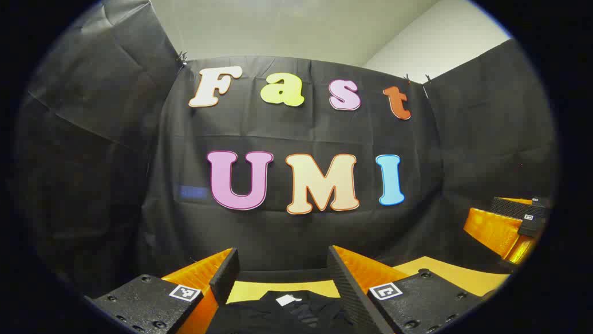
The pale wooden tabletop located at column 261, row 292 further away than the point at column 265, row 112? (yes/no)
no
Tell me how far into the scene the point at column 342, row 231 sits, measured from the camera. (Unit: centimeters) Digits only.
77.2
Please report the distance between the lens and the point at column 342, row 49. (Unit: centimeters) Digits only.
178.2
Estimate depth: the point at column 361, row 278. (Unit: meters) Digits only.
0.091
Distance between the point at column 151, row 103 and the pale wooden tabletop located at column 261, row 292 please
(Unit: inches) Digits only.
41.1
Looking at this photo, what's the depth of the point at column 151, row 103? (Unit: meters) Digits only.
0.624
